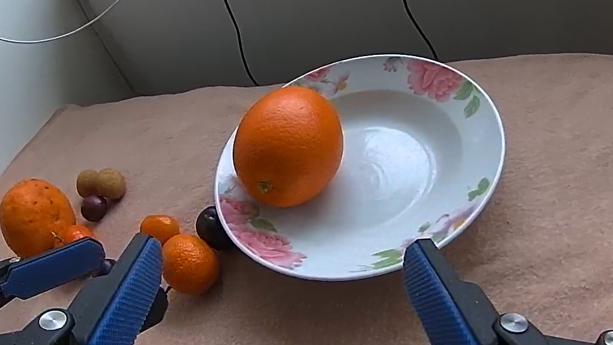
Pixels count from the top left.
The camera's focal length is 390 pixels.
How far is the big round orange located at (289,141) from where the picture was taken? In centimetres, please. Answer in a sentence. The big round orange located at (289,141) lies at roughly 20.2 centimetres from the camera.
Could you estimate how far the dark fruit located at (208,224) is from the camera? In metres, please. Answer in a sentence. The distance from the camera to the dark fruit located at (208,224) is 0.235 metres.
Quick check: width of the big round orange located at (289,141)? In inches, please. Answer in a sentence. The breadth of the big round orange located at (289,141) is about 2.4 inches.
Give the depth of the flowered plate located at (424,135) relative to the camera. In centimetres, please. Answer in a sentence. From the viewpoint of this photo, the flowered plate located at (424,135) is 24.4 centimetres away.
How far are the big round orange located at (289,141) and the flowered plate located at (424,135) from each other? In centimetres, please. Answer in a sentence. The distance separating the big round orange located at (289,141) and the flowered plate located at (424,135) is roughly 9.8 centimetres.
